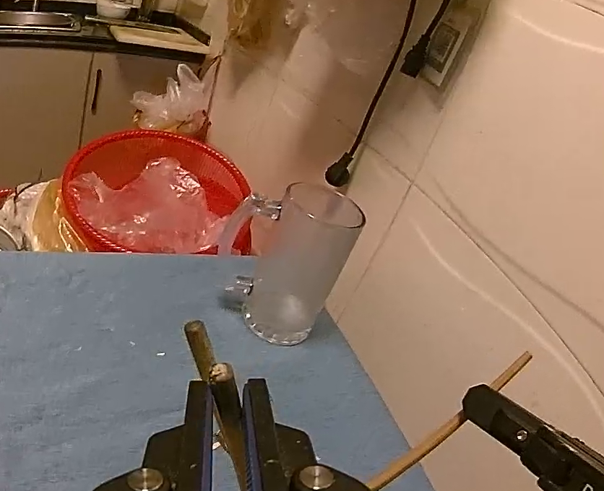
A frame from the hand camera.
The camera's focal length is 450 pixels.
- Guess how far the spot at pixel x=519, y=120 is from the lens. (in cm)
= 42.7
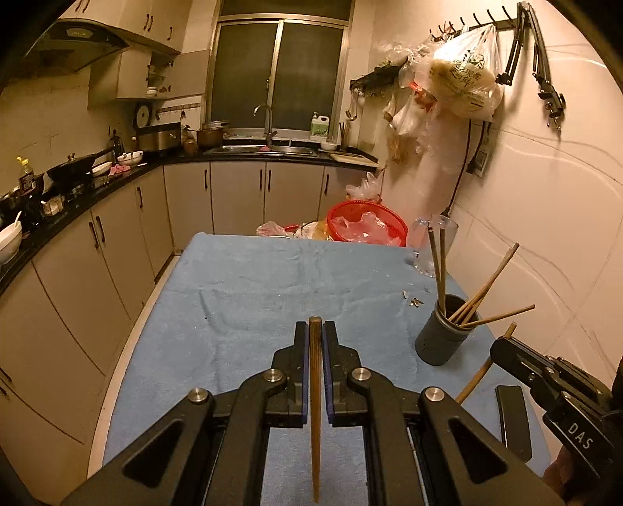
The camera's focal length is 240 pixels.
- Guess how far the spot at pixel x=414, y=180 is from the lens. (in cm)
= 97.1
